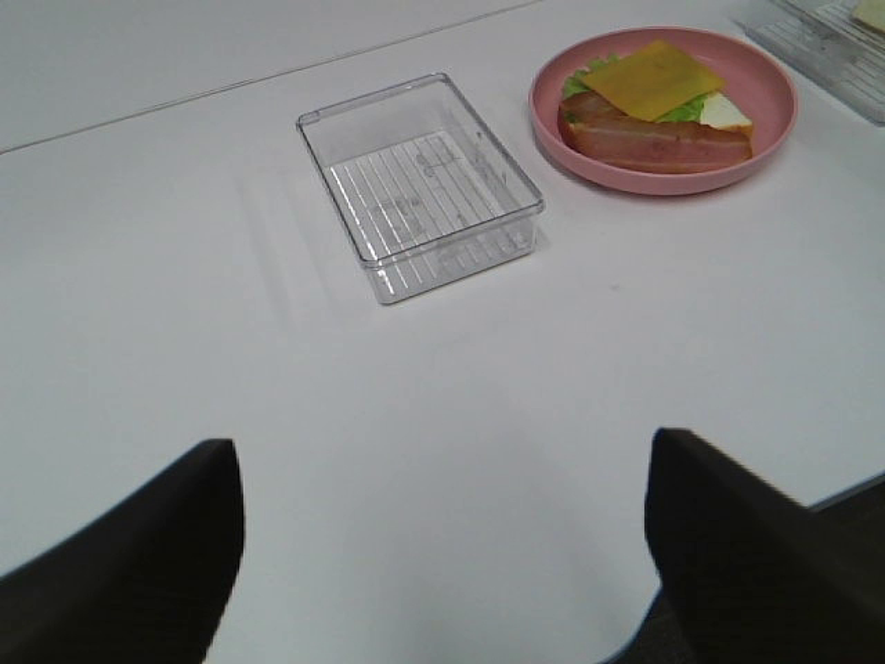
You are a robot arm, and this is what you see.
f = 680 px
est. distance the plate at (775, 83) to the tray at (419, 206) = 12.1 inches
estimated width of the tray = 5.4 inches
